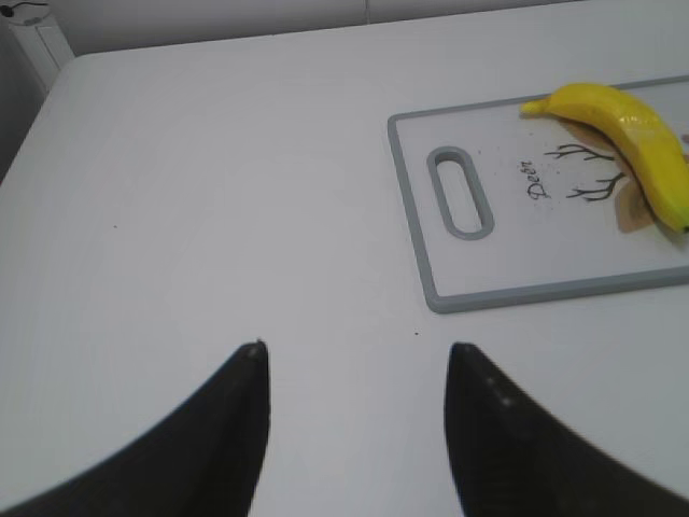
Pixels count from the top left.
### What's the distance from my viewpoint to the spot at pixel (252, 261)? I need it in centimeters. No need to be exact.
44 cm

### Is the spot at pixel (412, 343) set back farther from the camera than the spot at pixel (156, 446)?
Yep

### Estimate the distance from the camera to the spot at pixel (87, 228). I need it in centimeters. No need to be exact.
48 cm

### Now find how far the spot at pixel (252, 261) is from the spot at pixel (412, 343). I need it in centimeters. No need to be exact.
15 cm

